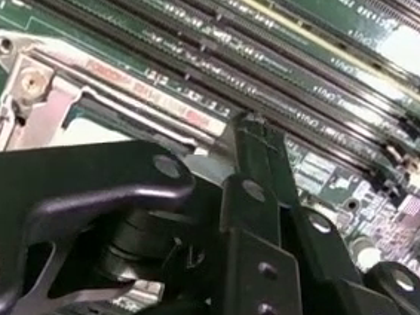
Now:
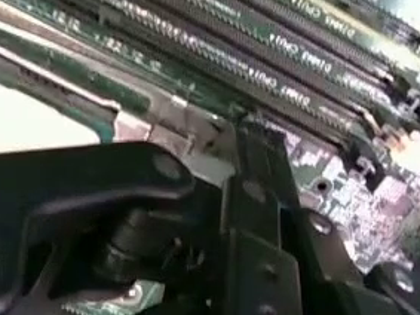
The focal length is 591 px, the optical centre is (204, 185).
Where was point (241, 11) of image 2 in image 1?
[292, 68]
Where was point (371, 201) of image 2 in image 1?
[391, 216]
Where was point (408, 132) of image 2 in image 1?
out of view
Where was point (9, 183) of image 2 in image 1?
on the gripper
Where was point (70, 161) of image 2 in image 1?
on the gripper
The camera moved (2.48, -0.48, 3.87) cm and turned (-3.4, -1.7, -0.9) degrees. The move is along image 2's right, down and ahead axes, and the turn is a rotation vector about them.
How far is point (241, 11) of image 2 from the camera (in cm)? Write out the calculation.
Same point in image 1: (292, 68)
Lens distortion: small
Without the rotation = (292, 68) rotated by (3.4, 1.7, 0.9) degrees = (313, 32)
Disparity in x = 313 - 241 = 72 px
Pixels from centre = 313 - 204 = 109 px
Depth = (focal length * move right - pixels from centre * move ahead) / disparity = (591 * 2.48 - 109 * 3.87) / 72 = (1465.68 - 421.83) / 72 = 1043.85 / 72 = 14.5 cm
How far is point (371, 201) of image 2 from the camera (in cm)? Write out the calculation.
Same point in image 1: (391, 216)
Lens distortion: small
Without the rotation = (391, 216) rotated by (3.4, 1.7, 0.9) degrees = (410, 184)
Disparity in x = 410 - 371 = 39 px
Pixels from centre = 410 - 204 = 206 px
Depth = (focal length * move right - pixels from centre * move ahead) / disparity = (591 * 2.48 - 206 * 3.87) / 39 = (1465.68 - 797.22) / 39 = 668.46 / 39 = 17.1 cm
